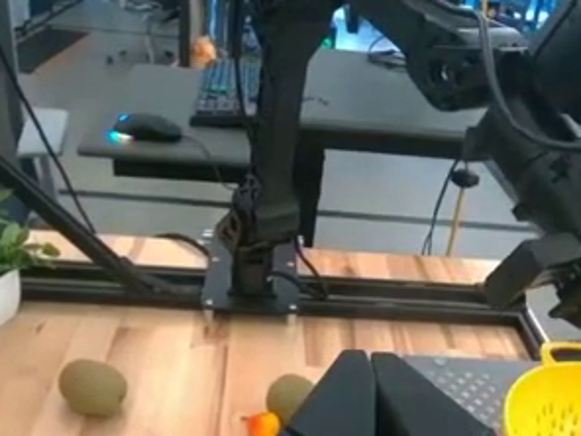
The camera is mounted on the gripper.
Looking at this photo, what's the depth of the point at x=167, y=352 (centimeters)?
The point at x=167, y=352 sits about 75.3 centimeters away.

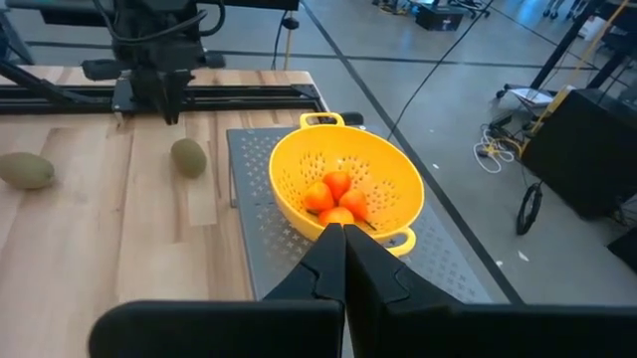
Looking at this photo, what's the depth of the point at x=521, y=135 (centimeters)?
The point at x=521, y=135 sits about 252.8 centimeters away.

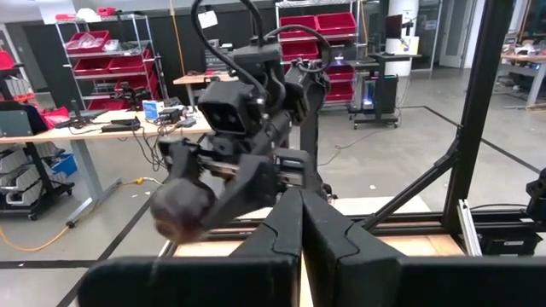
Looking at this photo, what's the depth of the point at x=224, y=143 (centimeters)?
The point at x=224, y=143 sits about 29.6 centimeters away.

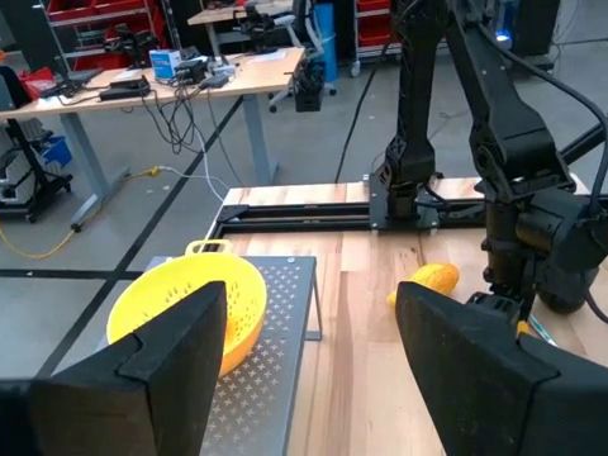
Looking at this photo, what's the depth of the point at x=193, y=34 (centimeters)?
The point at x=193, y=34 sits about 443.4 centimeters away.

